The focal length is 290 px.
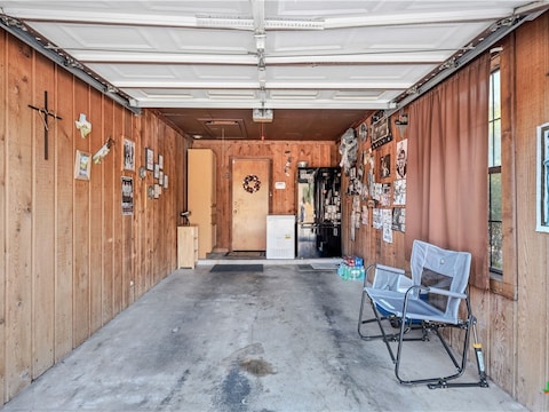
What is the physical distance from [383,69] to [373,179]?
193cm

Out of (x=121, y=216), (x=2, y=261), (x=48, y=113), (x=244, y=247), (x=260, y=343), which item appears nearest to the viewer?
(x=2, y=261)

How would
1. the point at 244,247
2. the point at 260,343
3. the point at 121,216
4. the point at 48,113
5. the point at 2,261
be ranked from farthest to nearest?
1. the point at 244,247
2. the point at 121,216
3. the point at 260,343
4. the point at 48,113
5. the point at 2,261

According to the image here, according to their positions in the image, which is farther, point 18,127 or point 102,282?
point 102,282

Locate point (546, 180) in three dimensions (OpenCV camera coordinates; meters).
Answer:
(1.48, -0.14, 1.62)

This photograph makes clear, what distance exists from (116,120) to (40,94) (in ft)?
3.41

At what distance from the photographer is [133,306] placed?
3320 mm

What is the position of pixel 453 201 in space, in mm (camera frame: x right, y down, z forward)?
(1386, -32, 2276)

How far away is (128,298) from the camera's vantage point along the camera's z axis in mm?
3317

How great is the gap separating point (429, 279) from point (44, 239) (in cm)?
295

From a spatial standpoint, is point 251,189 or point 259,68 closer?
point 259,68

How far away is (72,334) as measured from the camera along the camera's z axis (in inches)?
91.8

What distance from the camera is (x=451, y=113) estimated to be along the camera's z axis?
234cm

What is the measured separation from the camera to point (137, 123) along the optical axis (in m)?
3.55

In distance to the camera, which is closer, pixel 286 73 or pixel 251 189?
pixel 286 73

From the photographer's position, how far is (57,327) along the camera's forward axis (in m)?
2.17

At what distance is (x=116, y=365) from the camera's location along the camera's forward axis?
6.97 feet

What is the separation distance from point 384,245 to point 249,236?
134 inches

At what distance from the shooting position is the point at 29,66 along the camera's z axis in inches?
74.5

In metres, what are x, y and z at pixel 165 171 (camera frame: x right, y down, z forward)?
(-1.76, -0.56, 4.55)

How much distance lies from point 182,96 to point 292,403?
2793 millimetres

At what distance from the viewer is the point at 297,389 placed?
6.15ft

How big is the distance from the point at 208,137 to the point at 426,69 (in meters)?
4.70
